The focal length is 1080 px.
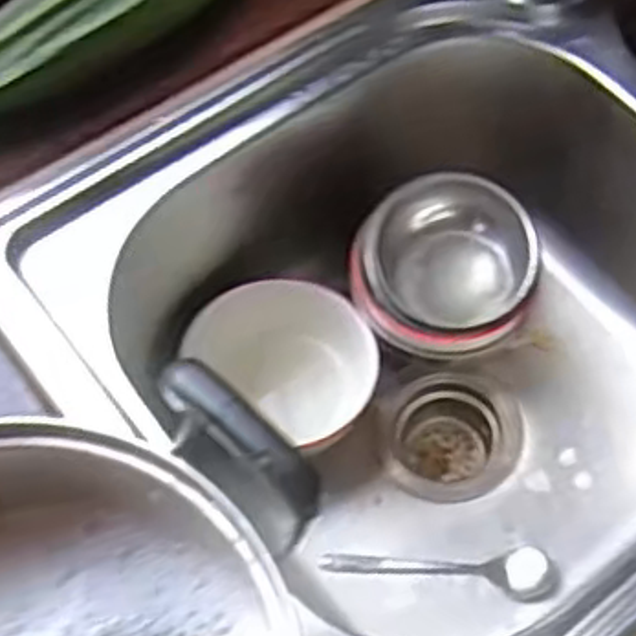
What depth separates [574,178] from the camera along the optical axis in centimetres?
76.4

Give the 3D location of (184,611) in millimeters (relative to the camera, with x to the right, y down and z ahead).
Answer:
(-57, 127, 475)

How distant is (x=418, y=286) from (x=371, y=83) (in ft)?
0.491

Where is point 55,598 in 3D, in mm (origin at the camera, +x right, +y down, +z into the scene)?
(-112, 121, 478)

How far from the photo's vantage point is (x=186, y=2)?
28.41 inches

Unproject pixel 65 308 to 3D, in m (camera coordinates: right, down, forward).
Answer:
(-0.142, -0.005, 0.633)

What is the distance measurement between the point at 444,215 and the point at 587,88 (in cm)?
12.8

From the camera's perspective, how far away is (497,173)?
787 mm

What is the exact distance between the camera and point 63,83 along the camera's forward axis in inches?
27.64

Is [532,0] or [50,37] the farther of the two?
[532,0]

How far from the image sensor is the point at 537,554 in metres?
0.708

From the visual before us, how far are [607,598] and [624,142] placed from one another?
1.086 feet

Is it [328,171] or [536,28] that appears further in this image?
[328,171]

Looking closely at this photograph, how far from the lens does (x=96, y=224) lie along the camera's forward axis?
0.675m

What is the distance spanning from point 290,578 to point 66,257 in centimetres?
25.6

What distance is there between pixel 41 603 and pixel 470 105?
458 millimetres

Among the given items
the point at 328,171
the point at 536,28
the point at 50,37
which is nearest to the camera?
the point at 50,37

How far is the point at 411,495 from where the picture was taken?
770 mm

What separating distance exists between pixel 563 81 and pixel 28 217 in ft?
1.166

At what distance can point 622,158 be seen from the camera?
73.5cm

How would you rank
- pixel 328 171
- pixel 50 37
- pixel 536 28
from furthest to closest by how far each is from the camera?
pixel 328 171, pixel 536 28, pixel 50 37

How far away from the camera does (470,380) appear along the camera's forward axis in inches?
31.58
